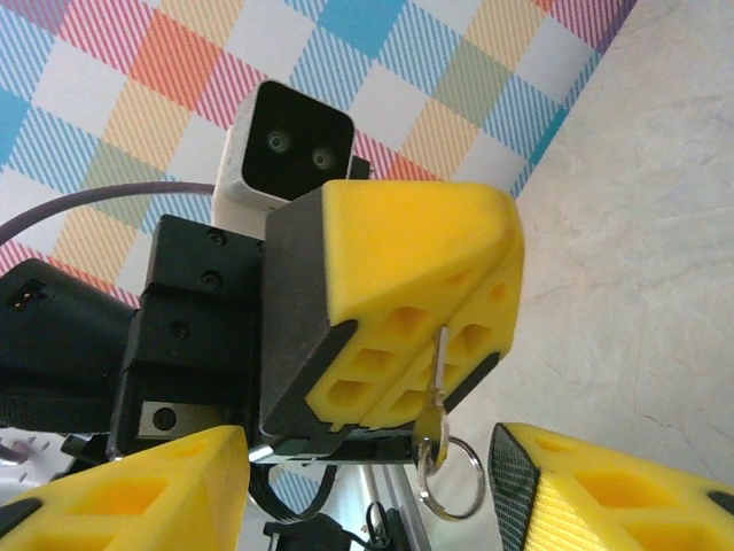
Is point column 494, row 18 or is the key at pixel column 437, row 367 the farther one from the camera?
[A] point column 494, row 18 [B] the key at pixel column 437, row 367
A
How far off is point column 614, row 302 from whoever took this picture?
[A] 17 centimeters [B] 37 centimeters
B
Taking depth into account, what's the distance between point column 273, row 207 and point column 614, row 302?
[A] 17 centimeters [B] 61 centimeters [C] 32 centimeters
C
